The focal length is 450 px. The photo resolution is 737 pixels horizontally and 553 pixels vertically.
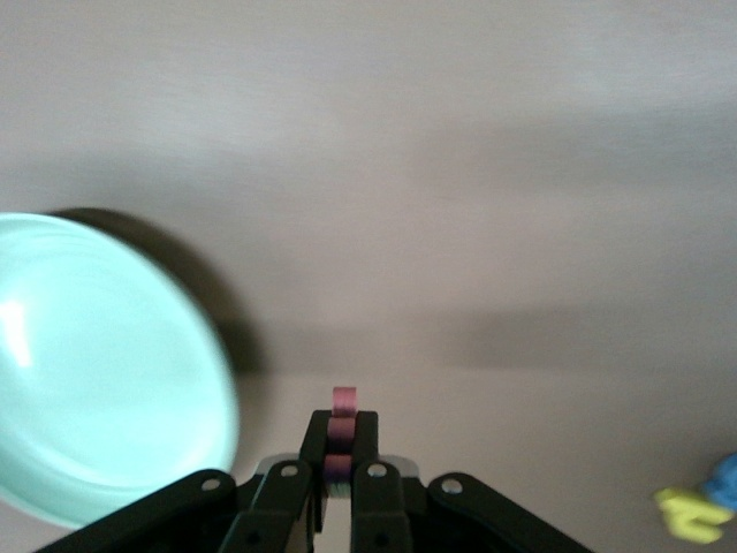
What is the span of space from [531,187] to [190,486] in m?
0.183

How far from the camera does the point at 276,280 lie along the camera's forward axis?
238mm

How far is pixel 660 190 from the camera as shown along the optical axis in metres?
0.203

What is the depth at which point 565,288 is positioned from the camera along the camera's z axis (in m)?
0.222

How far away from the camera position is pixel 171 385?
261mm

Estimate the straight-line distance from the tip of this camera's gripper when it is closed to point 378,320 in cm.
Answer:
8.6

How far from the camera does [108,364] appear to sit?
26.4cm

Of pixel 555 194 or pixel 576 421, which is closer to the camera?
pixel 555 194

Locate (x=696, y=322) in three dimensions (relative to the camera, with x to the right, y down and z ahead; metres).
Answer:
(0.161, 0.020, 0.219)

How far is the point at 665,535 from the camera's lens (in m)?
0.259

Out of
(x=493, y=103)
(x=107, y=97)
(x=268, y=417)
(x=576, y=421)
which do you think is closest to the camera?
(x=493, y=103)

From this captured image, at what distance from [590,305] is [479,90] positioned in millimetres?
118

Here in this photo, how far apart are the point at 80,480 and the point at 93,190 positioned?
190mm

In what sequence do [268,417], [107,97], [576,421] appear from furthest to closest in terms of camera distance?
[268,417] → [576,421] → [107,97]

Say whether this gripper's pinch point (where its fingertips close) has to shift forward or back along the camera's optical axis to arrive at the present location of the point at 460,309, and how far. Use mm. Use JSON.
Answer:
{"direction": "forward", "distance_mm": 67}

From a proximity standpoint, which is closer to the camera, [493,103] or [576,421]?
[493,103]

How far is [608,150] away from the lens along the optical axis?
201mm

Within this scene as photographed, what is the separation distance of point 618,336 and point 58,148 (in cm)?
30.7

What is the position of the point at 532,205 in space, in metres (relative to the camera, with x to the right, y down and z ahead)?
(0.076, -0.036, 0.212)

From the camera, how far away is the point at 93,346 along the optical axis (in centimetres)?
26.1

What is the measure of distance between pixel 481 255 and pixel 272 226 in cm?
10.7

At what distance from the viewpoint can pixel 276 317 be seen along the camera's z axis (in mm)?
245

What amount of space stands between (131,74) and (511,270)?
210 millimetres

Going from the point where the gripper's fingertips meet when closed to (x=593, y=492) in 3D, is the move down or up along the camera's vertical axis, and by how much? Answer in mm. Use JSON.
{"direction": "down", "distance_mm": 60}

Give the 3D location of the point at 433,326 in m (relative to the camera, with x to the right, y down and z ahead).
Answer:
(0.032, 0.024, 0.236)

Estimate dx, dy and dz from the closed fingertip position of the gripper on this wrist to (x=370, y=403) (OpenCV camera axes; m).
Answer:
(0.009, 0.007, 0.090)

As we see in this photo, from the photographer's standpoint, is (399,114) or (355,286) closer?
(399,114)
